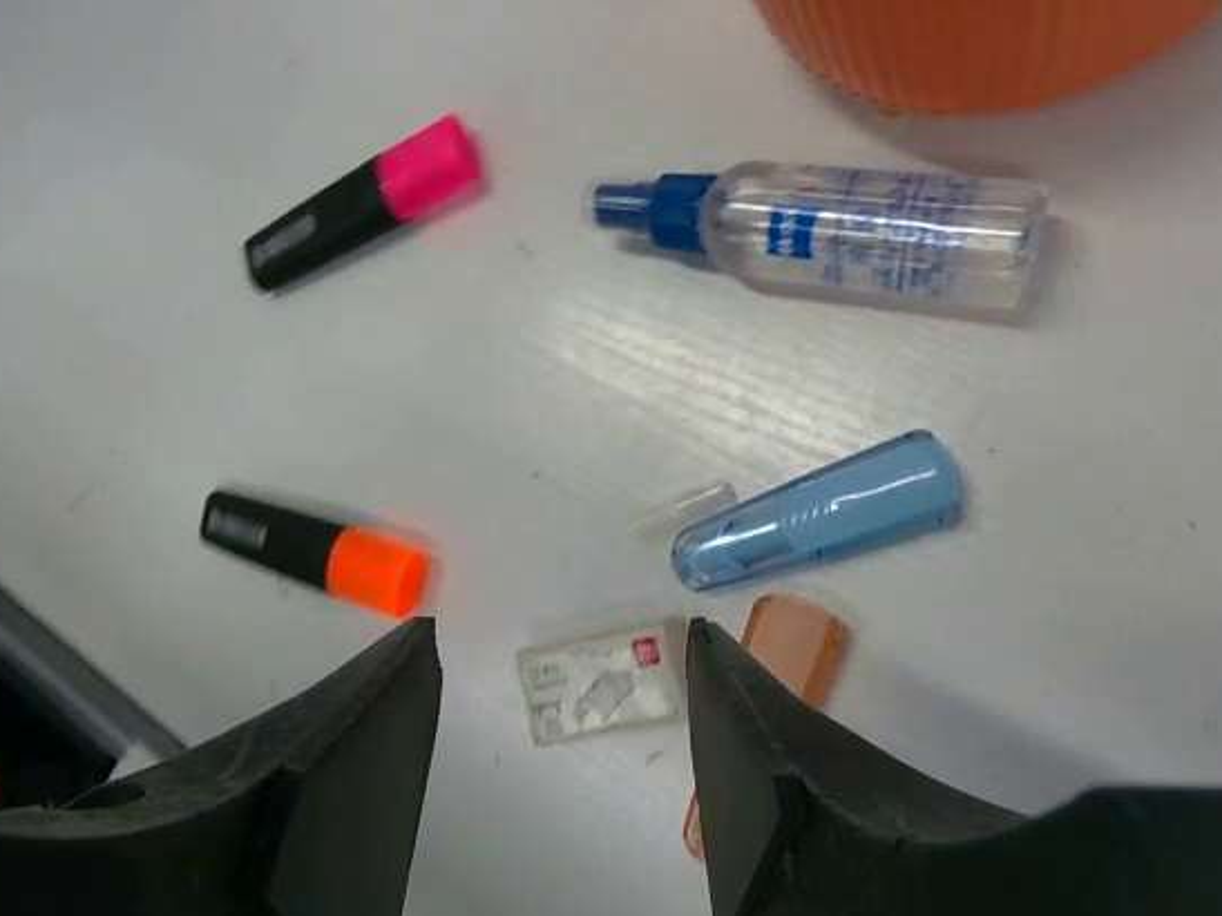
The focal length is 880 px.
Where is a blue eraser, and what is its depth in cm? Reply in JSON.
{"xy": [820, 510], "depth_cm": 24.9}
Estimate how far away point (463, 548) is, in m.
0.312
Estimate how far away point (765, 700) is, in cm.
10.5
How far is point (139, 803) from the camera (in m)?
0.073
